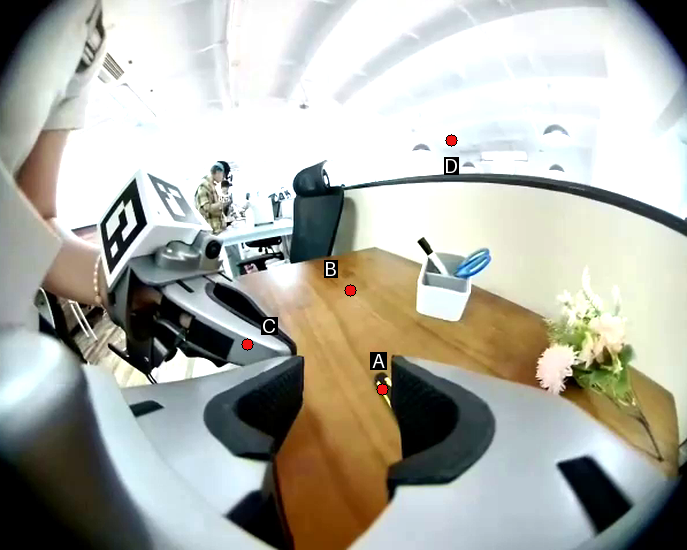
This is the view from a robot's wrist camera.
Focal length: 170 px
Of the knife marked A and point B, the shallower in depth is the knife marked A.
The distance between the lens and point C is eleven centimetres.
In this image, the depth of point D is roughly three hundred seventy-one centimetres.
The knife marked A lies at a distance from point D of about six hundred thirteen centimetres.
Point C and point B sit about thirty-two centimetres from each other.
